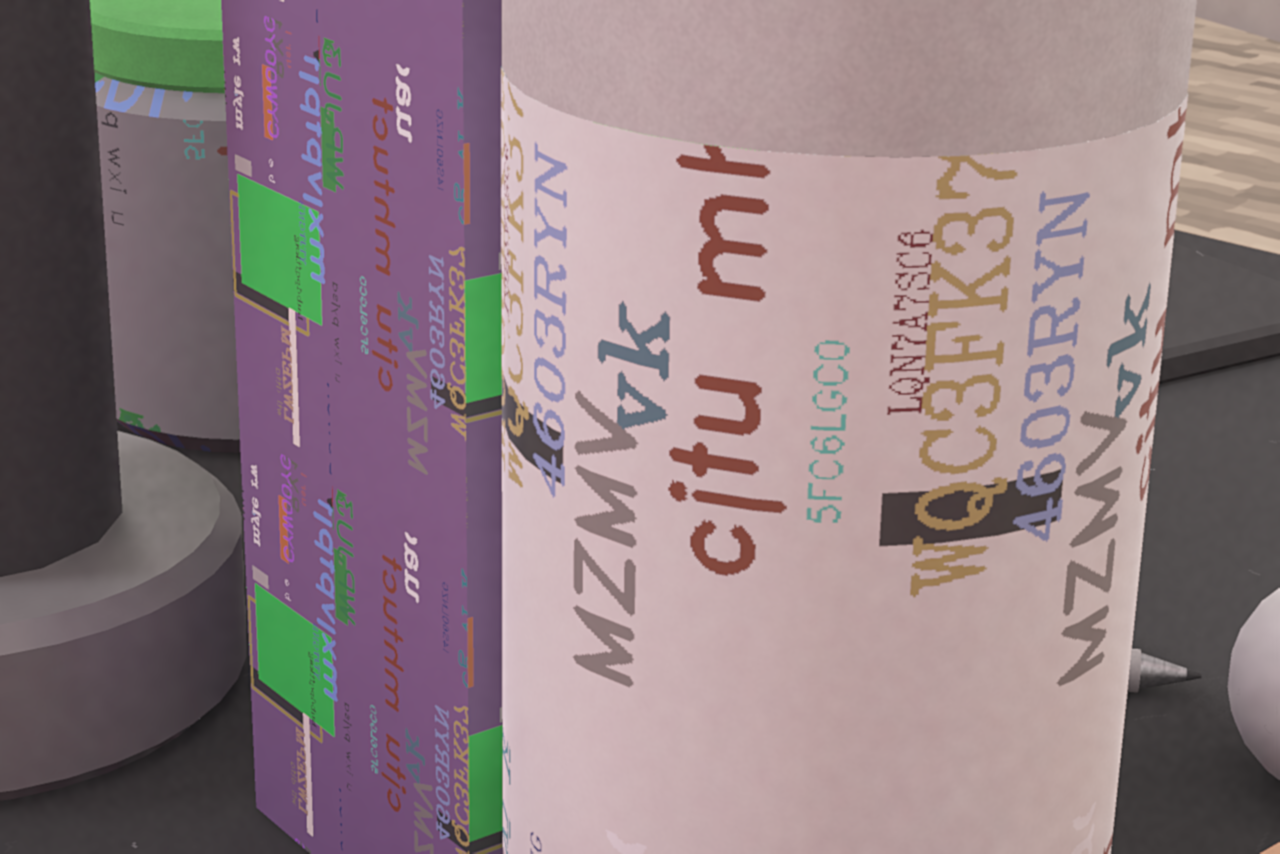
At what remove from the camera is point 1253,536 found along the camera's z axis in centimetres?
56.6

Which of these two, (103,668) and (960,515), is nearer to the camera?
(960,515)

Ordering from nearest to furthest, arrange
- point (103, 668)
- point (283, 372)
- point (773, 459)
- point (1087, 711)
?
point (773, 459) → point (1087, 711) → point (283, 372) → point (103, 668)

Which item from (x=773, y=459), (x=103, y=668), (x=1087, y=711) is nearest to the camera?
(x=773, y=459)

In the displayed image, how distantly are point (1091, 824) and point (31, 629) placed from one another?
19.8cm

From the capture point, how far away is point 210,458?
1.962 feet

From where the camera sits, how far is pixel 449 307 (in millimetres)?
352

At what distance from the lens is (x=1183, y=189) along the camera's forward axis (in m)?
3.211

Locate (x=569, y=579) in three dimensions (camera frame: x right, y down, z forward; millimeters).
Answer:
(-9, 20, 315)

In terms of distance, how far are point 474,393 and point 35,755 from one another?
13.6cm

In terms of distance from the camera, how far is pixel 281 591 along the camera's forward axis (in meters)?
0.416

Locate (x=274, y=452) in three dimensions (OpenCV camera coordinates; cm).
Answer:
(-6.1, 0.4, 40.7)

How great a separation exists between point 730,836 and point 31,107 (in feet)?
0.646

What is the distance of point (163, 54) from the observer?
0.565m

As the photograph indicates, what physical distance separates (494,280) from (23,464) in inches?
5.31

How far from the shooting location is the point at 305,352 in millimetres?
391

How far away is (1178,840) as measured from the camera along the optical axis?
0.439 m

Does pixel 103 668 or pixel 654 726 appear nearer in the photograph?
pixel 654 726

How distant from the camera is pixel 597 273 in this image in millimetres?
296

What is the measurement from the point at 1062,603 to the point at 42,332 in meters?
0.212

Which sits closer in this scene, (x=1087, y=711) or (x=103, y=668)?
(x=1087, y=711)

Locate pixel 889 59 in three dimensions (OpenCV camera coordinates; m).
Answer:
(0.028, -0.041, 0.274)
